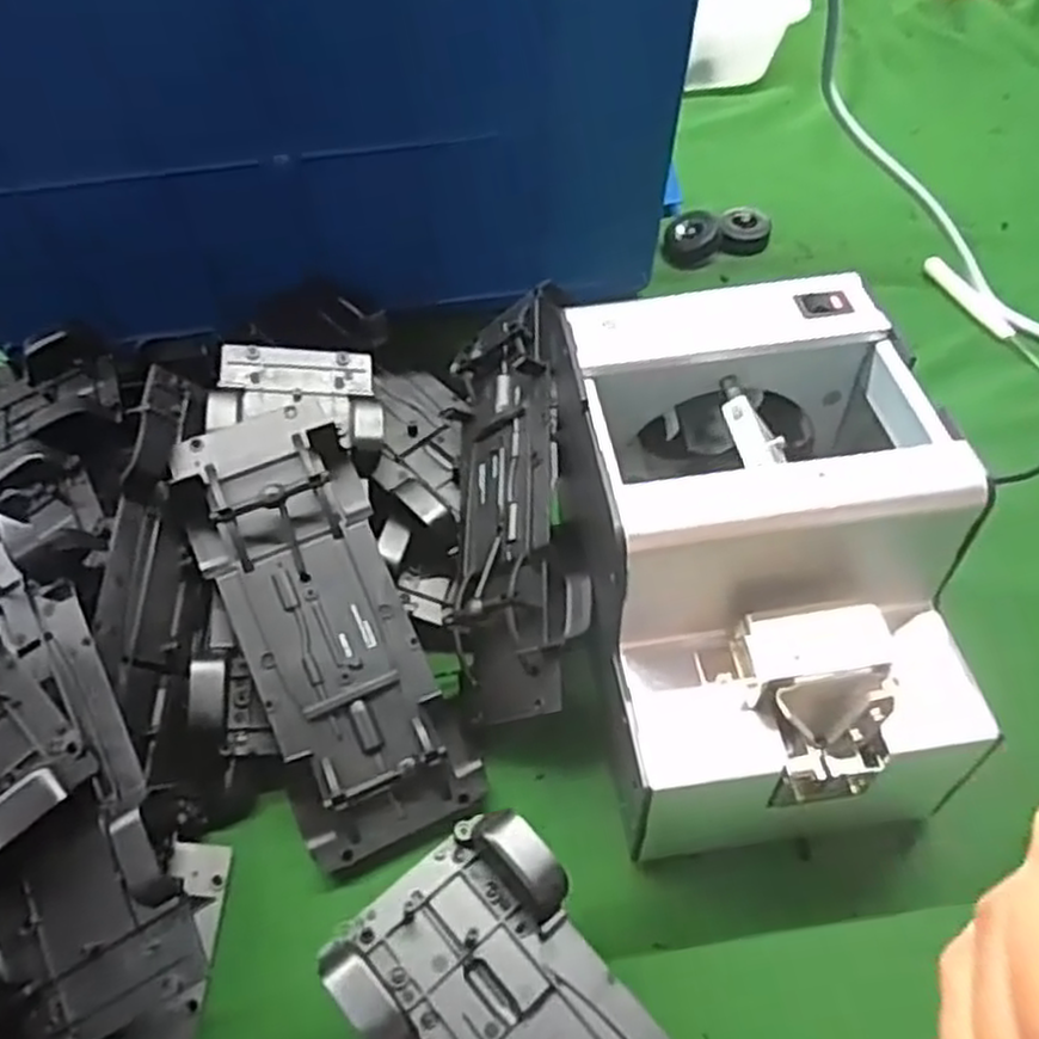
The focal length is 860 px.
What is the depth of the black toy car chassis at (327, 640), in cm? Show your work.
Opposite edges: (241, 421), (407, 838)
Physical span ~ 19.5 cm
Span in pixels = sqrt((407 - 241)**2 + (838 - 421)**2) = 449 px
Distance from the camera = focal length * physical span / span in pixels = 860 * 19.5 / 449 = 37.3 cm
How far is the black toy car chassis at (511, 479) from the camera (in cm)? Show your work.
Opposite edges: (522, 297), (522, 718)
Physical span ~ 18.8 cm
Span in pixels = 718 - 297 = 421 px
Distance from the camera = focal length * physical span / span in pixels = 860 * 18.8 / 421 = 38.4 cm
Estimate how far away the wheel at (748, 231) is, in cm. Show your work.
Opposite edges: (719, 231), (771, 231)
Physical span ~ 3.7 cm
Span in pixels = 771 - 719 = 52 px
Distance from the camera = focal length * physical span / span in pixels = 860 * 3.7 / 52 = 61.2 cm
